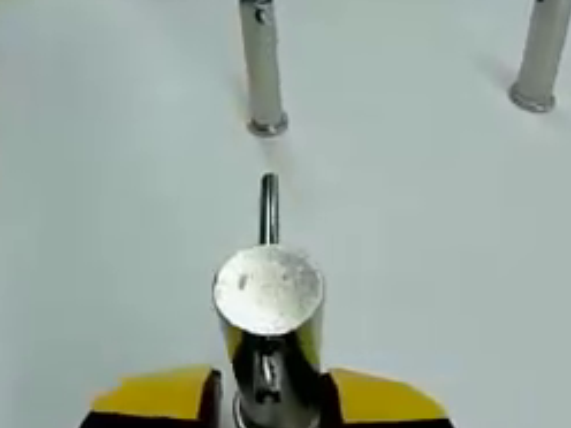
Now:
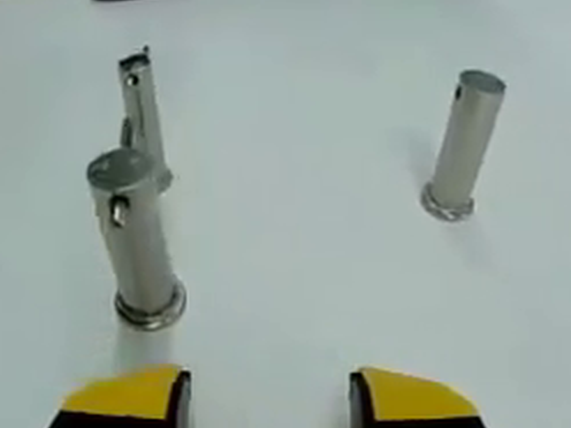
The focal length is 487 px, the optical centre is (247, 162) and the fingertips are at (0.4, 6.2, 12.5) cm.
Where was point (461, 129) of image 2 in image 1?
[543, 28]
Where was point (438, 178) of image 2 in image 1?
[523, 76]
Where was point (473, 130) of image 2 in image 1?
[553, 28]
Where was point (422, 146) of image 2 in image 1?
[486, 58]
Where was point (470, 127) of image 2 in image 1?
[551, 26]
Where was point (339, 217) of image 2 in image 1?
[452, 125]
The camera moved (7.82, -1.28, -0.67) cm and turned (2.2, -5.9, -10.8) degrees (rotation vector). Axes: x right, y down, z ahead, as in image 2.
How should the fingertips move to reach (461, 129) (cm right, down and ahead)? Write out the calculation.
Match in image 1: (543, 28)
Lens distortion: too large to triangulate
Depth ≈ 18.2 cm
Right of the camera ≈ 8.6 cm
Down from the camera ≈ -1.3 cm
Offset = (right, down, depth) - fingertips = (8.6, -1.3, 18.2) - (0.4, 6.2, 12.5) = (8.2, -7.5, 5.7) cm
Is that point where the fingertips would close? no
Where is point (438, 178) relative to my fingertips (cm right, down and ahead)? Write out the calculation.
Match in image 1: (523, 76)
Lens distortion: too large to triangulate
Depth ≈ 20.3 cm
Right of the camera ≈ 8.4 cm
Down from the camera ≈ 0.7 cm
Offset = (right, down, depth) - fingertips = (8.4, 0.7, 20.3) - (0.4, 6.2, 12.5) = (8.0, -5.5, 7.8) cm
Is that point where the fingertips would close? no
